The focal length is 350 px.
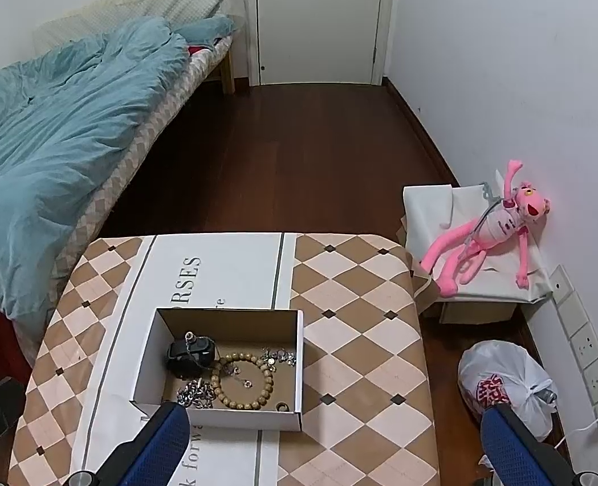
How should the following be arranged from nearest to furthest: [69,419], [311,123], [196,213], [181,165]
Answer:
[69,419], [196,213], [181,165], [311,123]

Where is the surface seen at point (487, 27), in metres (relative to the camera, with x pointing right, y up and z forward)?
(0.608, 0.791, 0.927)

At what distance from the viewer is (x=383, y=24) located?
2017 millimetres

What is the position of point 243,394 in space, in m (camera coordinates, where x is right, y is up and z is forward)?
(-0.069, -0.176, 0.386)

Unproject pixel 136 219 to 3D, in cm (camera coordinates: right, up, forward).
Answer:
(-67.1, 11.8, 135.2)

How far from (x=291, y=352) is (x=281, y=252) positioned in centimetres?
17.8

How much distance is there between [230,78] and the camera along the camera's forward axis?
2.20 m

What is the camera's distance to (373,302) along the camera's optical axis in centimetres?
47.8

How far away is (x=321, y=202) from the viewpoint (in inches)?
54.04

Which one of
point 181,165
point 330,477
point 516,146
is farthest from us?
point 181,165

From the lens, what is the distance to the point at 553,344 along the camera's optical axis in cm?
71.1

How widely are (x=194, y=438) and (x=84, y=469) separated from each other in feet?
0.56

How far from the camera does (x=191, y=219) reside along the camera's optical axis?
1.33 metres

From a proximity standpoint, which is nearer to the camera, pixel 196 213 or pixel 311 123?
pixel 196 213

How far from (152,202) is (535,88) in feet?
4.77

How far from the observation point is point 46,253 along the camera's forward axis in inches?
19.98

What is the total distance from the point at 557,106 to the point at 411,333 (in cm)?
73.1

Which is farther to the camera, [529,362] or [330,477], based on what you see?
[529,362]

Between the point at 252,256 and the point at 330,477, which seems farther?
the point at 252,256

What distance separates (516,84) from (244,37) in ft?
6.09

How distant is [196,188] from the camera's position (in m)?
1.47

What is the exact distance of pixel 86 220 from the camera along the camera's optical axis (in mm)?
668

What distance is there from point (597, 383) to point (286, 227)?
108.1cm
